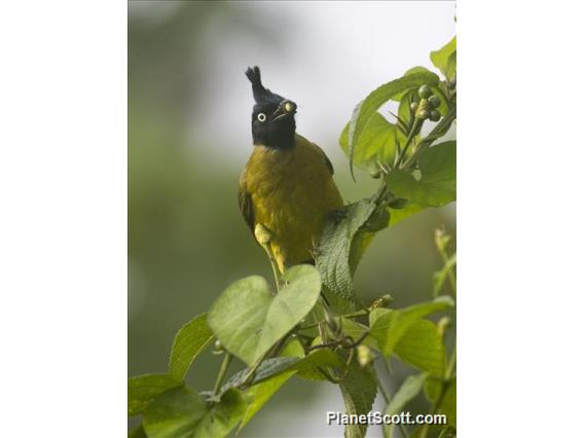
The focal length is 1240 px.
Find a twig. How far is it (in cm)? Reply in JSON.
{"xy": [222, 372], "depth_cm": 65.0}
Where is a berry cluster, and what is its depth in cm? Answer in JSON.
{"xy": [427, 105], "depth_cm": 67.6}
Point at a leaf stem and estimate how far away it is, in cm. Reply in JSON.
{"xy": [408, 140], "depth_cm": 68.2}
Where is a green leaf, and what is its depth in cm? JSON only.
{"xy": [262, 312], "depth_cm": 63.1}
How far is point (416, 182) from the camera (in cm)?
67.3
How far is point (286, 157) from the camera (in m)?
0.816
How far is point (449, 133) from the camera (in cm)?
69.8
